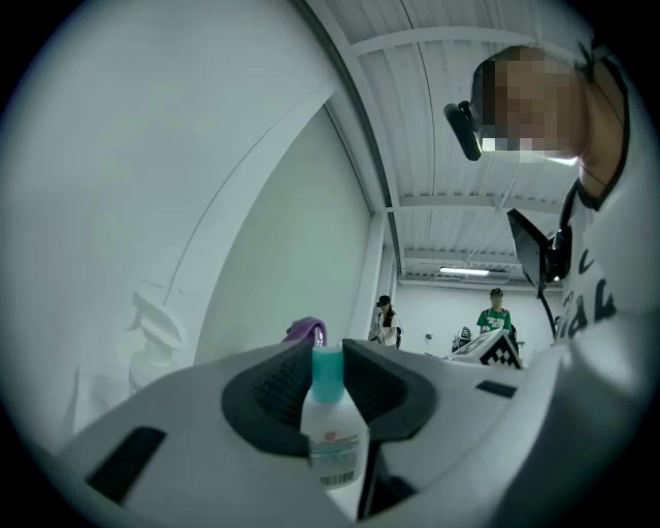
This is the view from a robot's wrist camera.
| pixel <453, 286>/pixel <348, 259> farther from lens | pixel <453, 286> |
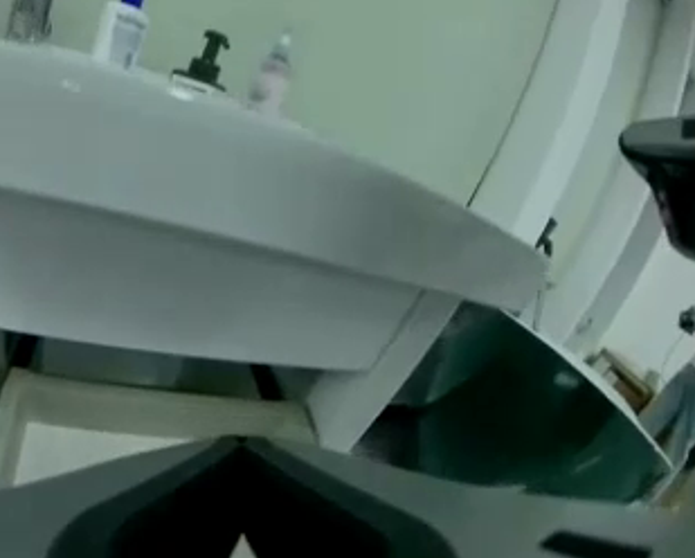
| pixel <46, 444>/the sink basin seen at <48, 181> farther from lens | pixel <46, 444> |
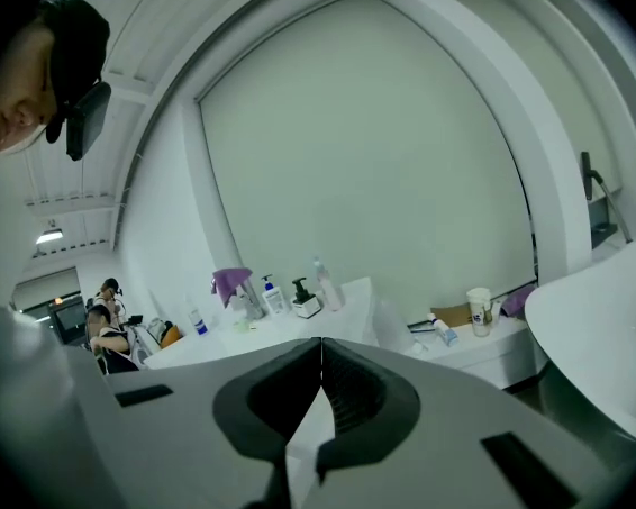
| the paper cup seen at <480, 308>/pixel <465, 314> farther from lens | pixel <465, 314> |
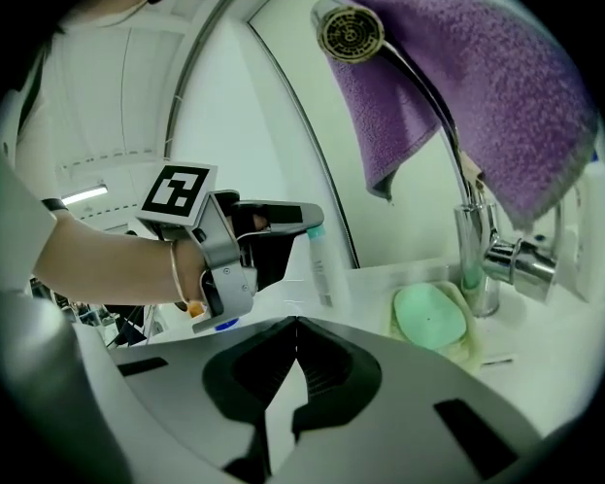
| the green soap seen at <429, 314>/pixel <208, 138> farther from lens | pixel <208, 138> |
